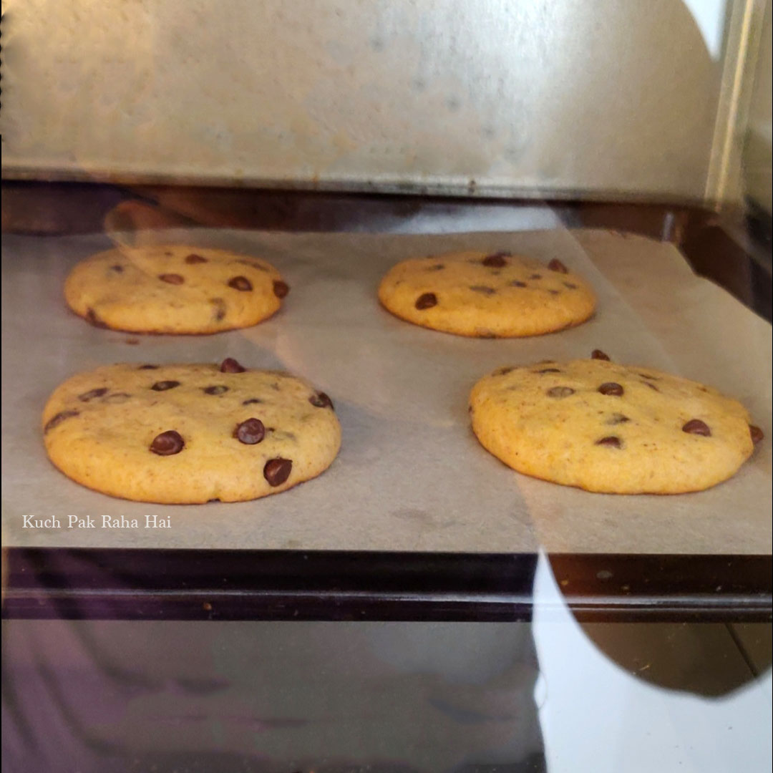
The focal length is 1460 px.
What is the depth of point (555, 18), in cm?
35.0
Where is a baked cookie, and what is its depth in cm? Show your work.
Pixel: (189, 431)
Opposite edges: (42, 426), (339, 434)
Apparent size = sqrt((339 - 42)**2 + (434 - 426)**2) = 297 px
True size ~ 8.4 cm
Distance = focal length * true size / apparent size = 1460 * 8.4 / 297 = 41.3 cm
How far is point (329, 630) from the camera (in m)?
0.345
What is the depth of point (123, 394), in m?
0.424
